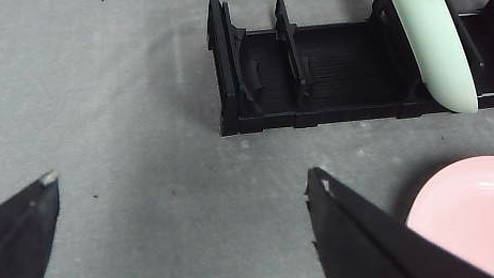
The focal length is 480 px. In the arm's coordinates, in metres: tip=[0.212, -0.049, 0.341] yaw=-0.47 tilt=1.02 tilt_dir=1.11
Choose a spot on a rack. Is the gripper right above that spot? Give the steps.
Rack: at (317, 70)
Where the gripper would land: below the image
Gap right in the image ≈ 0.137 m
Gap up in the image ≈ 0.264 m
Image right, in the arm's axes = (cos(yaw), sin(yaw)) = (cos(-0.47), sin(-0.47)) = (0.892, -0.453)
Image up, in the arm's axes = (-sin(yaw), cos(yaw)) = (0.453, 0.892)
Move = gap right × image right + gap up × image up = 0.137 × (0.892, -0.453) + 0.264 × (0.453, 0.892) = (0.242, 0.173) m
Goal = tip + move = (0.212, -0.049) + (0.242, 0.173) = (0.454, 0.124) m
Distance to move = √(0.242² + 0.173²) = 0.297 m
Lined up (within 0.02 m)? 0.297 ≥ 0.02, so no
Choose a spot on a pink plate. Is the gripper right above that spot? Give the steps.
Pink plate: at (476, 214)
Where the gripper would land: below the image
Gap right in the image ≈ 0.256 m
Gap up in the image ≈ 0.111 m
Image right, in the arm's axes = (cos(yaw), sin(yaw)) = (cos(-0.47), sin(-0.47)) = (0.892, -0.453)
Image up, in the arm's axes = (-sin(yaw), cos(yaw)) = (0.453, 0.892)
Move = gap right × image right + gap up × image up = 0.256 × (0.892, -0.453) + 0.111 × (0.453, 0.892) = (0.279, -0.017) m
Goal = tip + move = (0.212, -0.049) + (0.279, -0.017) = (0.491, -0.066) m
Distance to move = √(0.279² + (-0.017)²) = 0.280 m
Lined up (within 0.02 m)? 0.280 ≥ 0.02, so no
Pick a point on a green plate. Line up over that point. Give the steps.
Green plate: at (422, 15)
Where the gripper would land: below the image
Gap right in the image ≈ 0.176 m
Gap up in the image ≈ 0.203 m
Image right, in the arm's axes = (cos(yaw), sin(yaw)) = (cos(-0.47), sin(-0.47)) = (0.892, -0.453)
Image up, in the arm's axes = (-sin(yaw), cos(yaw)) = (0.453, 0.892)
Move = gap right × image right + gap up × image up = 0.176 × (0.892, -0.453) + 0.203 × (0.453, 0.892) = (0.249, 0.101) m
Goal = tip + move = (0.212, -0.049) + (0.249, 0.101) = (0.461, 0.052) m
Distance to move = √(0.249² + 0.101²) = 0.269 m
Already lined up (within 0.02 m)? 0.269 ≥ 0.02, so no
